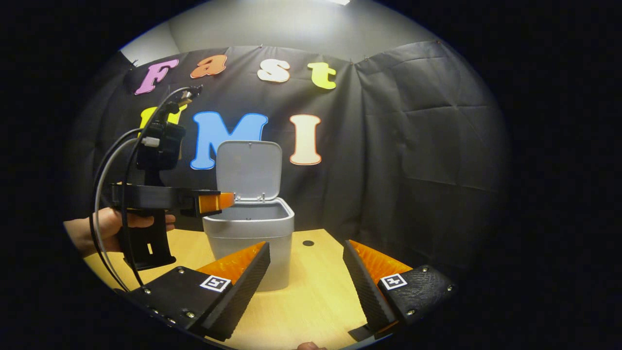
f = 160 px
Prompt: Please report the distance between the lens and the bin near [250, 233]. In mm, please. Roughly is fine. Spell it out.
Response: Two hundred seventy-six millimetres

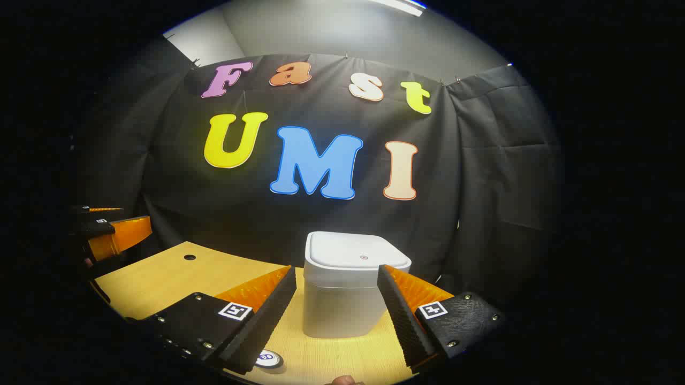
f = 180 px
Prompt: Please report the distance between the lens and the shared bin near [348, 289]. In mm, please. Roughly is fine. Spell it out.
Response: Two hundred forty-nine millimetres

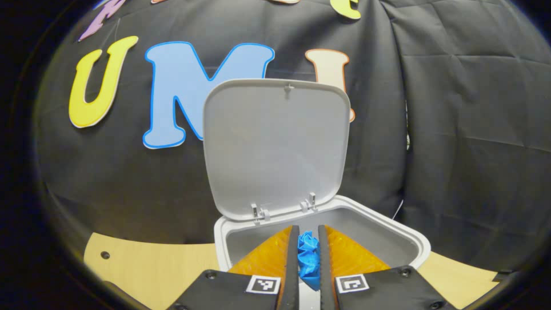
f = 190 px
Prompt: Please report the distance between the lens and the surface at [158, 134]. In mm, please. Roughly is fine. Spell it out.
Response: Four hundred seventy-one millimetres

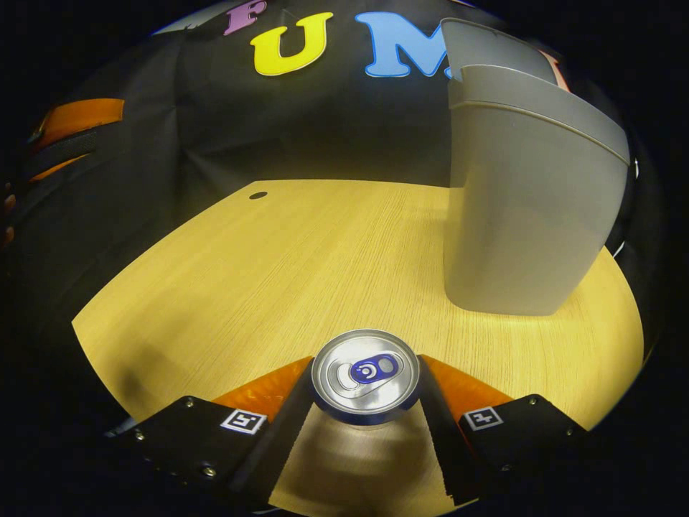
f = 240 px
Prompt: Please report the distance between the lens and the surface at [542, 183]. In mm, please. Roughly is fine. Spell it out.
Response: One hundred fourteen millimetres

